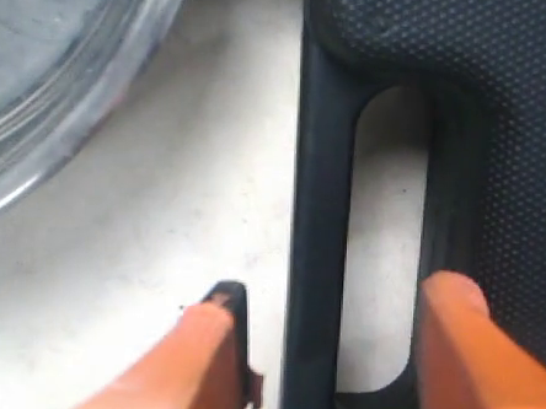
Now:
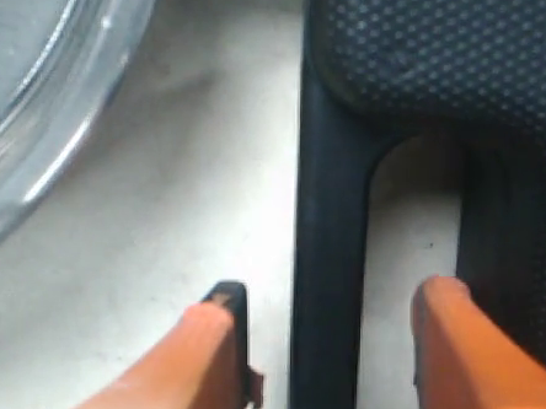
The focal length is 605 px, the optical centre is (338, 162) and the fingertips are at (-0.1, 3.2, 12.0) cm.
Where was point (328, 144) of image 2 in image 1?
[323, 94]
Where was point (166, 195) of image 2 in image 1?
[184, 145]
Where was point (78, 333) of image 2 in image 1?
[106, 258]
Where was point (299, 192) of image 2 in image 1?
[299, 139]
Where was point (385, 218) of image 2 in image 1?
[367, 163]
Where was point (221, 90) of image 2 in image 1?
[232, 58]
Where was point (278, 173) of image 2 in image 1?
[278, 126]
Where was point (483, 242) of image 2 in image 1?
[444, 176]
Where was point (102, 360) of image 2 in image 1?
[127, 281]
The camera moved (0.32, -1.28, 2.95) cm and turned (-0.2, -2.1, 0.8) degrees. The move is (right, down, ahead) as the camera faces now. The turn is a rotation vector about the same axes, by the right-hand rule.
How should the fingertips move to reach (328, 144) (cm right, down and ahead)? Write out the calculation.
Same point in image 1: (323, 94)
Lens distortion: small
Corrected for the turn = (323, 94) rotated by (0.2, 2.1, -0.8) degrees = (344, 92)
Shift in y = 92 − 144 = -52 px
Pixels from centre = 92 − 162 = -70 px
Depth = (focal length × move down − pixels from centre × move ahead) ÷ shift = (605 × (-1.28) − (-70) × 2.95) ÷ (-52) = (-774.4 − (-206.5)) ÷ (-52) = -567.9 ÷ (-52) = 10.9 cm
Right of the camera = (x − centre x) × depth ÷ focal length = (328 − 338) × 10.9 ÷ 605 = -0.2 cm
Down from the camera = (y − centre y) × depth ÷ focal length = (144 − 162) × 10.9 ÷ 605 = -0.3 cm
From the fingertips = (right, down, depth) − fingertips = (-0.2, -0.3, 10.9) − (-0.1, 3.2, 12.0) = (-0.1, -3.5, -1.1) cm
Between the fingers? no
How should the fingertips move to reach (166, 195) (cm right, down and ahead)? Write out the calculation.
Same point in image 1: (184, 145)
Lens distortion: small
Corrected for the turn = (184, 145) rotated by (0.2, 2.1, -0.8) degrees = (207, 145)
Shift in y = 145 − 195 = -50 px
Pixels from centre = 145 − 162 = -17 px
Depth = (focal length × move down − pixels from centre × move ahead) ÷ shift = (605 × (-1.28) − (-17) × 2.95) ÷ (-50) = (-774.4 − (-50.15)) ÷ (-50) = -724.25 ÷ (-50) = 14.5 cm
Right of the camera = (x − centre x) × depth ÷ focal length = (166 − 338) × 14.5 ÷ 605 = -4.1 cm
Down from the camera = (y − centre y) × depth ÷ focal length = (195 − 162) × 14.5 ÷ 605 = 0.8 cm
From the fingertips = (right, down, depth) − fingertips = (-4.1, 0.8, 14.5) − (-0.1, 3.2, 12.0) = (-4.0, -2.4, 2.5) cm
Between the fingers? no
